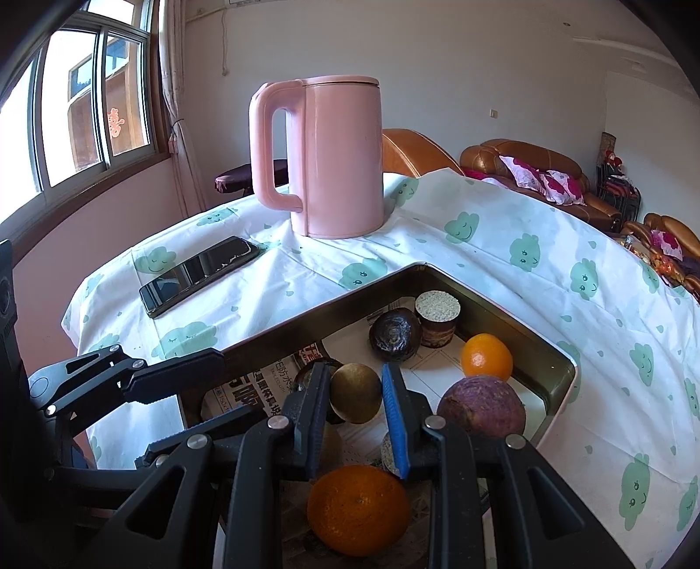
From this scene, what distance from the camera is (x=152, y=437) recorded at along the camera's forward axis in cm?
12.8

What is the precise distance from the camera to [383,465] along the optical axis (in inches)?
4.49

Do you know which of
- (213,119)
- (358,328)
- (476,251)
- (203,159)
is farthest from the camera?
(203,159)

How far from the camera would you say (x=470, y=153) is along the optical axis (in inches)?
82.70

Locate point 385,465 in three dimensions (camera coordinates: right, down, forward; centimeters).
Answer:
(1.5, 7.8, 11.0)

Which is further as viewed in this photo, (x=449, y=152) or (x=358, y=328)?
(x=449, y=152)

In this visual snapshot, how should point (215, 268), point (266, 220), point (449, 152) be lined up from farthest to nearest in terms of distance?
1. point (449, 152)
2. point (266, 220)
3. point (215, 268)

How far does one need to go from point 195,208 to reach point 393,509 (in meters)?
2.103

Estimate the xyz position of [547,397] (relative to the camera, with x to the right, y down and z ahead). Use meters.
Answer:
(0.137, 0.067, 0.144)

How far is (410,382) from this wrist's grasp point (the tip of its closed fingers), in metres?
0.061

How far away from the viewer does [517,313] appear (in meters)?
0.215

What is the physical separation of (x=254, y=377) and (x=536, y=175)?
8.734 ft

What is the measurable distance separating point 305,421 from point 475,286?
0.219m

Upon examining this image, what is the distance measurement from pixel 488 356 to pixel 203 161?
2392mm

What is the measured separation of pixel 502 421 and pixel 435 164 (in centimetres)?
120.9

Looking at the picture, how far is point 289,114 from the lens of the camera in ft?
0.840

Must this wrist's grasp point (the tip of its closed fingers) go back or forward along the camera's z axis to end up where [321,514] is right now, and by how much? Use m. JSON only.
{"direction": "back", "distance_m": 0.043}

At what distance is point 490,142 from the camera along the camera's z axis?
2101mm

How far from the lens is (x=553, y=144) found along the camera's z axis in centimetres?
218.6

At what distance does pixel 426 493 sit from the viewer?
0.375ft

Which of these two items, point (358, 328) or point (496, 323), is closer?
point (496, 323)

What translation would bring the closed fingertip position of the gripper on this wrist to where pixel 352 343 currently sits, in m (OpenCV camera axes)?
(-0.001, -0.005, 0.067)

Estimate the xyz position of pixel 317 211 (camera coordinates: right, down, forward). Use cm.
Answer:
(-4.5, -11.5, 32.7)

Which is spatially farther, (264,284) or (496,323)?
(264,284)

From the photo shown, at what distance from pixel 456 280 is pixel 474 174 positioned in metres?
1.405

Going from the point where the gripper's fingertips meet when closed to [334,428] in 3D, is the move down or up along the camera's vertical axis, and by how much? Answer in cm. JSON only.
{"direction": "down", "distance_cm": 4.0}

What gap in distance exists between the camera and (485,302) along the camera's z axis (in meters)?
0.173
